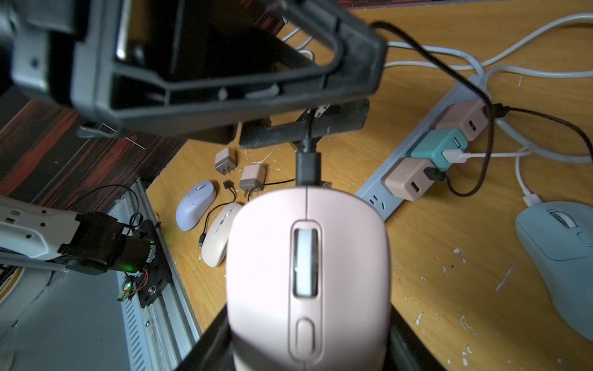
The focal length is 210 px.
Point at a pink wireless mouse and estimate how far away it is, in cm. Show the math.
Pixel: (307, 272)
Edge pixels: (226, 278), (390, 278)
Size in the image = 390 − 226 = 164 px
True size ≈ 5.4 cm
Depth = focal length × true size ÷ size in the image = 210 × 5.4 ÷ 164 = 6.9 cm
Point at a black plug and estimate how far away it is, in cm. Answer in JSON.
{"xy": [307, 166], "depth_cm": 8.0}
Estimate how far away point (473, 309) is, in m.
0.202
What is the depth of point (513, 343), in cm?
18.2
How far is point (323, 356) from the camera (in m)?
0.061
